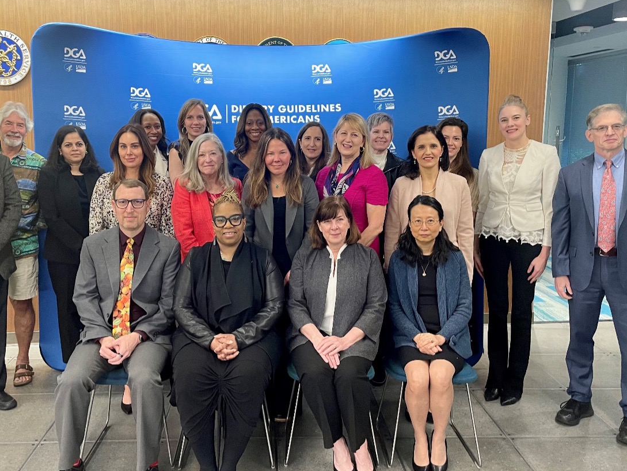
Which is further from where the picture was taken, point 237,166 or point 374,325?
point 237,166

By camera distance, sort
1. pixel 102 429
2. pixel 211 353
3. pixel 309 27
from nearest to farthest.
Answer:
pixel 211 353, pixel 102 429, pixel 309 27

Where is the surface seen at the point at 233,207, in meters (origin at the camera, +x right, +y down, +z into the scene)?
(-0.39, -0.14, 2.90)

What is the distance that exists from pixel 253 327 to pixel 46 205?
1.61 metres

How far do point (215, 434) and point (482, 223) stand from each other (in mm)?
2055

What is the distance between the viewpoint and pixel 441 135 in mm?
3390

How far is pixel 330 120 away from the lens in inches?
172

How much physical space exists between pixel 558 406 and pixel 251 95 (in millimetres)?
2895

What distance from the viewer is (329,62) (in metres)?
4.33

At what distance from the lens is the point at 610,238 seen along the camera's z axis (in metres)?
3.25

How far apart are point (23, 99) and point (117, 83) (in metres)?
0.95

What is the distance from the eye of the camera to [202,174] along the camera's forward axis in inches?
133

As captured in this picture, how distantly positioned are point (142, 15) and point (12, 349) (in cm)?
281

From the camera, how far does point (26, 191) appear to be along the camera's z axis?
365cm

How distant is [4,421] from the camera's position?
132 inches

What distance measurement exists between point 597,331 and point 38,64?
16.0 ft

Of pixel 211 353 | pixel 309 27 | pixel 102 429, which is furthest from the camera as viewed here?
pixel 309 27

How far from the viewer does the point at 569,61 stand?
8.29 m

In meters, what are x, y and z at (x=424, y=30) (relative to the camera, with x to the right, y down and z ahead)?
(0.88, -1.63, 4.84)

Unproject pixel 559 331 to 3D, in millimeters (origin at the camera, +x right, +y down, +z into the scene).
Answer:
(2133, 838, 5268)

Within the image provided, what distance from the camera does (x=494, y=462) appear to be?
9.92 feet

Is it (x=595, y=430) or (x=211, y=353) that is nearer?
(x=211, y=353)

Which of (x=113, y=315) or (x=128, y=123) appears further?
(x=128, y=123)
